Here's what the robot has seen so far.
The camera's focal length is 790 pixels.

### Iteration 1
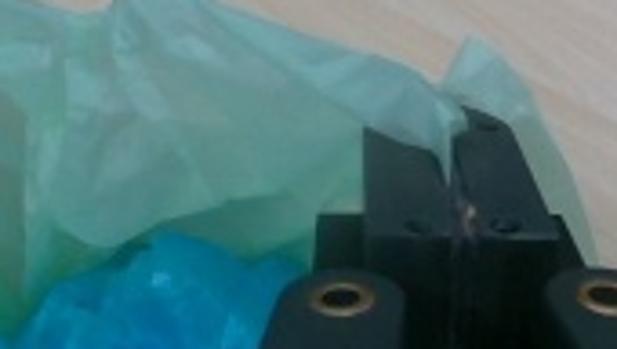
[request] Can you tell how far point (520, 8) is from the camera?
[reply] ~38.8 centimetres.
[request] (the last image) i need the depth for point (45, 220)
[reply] ~17.8 centimetres.

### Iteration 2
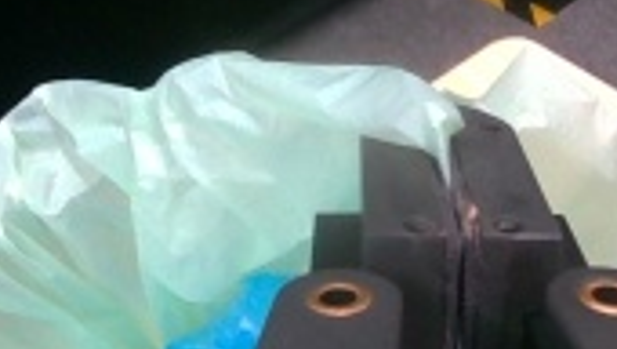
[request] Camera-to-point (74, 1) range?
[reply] ~125.5 centimetres.
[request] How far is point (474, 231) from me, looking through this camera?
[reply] ~8.8 centimetres.
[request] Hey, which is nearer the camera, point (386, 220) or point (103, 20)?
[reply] Point (386, 220).
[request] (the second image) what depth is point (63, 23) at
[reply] ~127.1 centimetres.
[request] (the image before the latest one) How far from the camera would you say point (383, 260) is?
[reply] ~8.1 centimetres.
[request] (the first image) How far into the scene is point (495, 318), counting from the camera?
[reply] ~8.0 centimetres.
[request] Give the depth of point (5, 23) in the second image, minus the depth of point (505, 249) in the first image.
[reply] 113.8 centimetres.
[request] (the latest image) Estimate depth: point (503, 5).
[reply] ~155.4 centimetres.
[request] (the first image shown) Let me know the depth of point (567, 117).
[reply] ~34.5 centimetres.
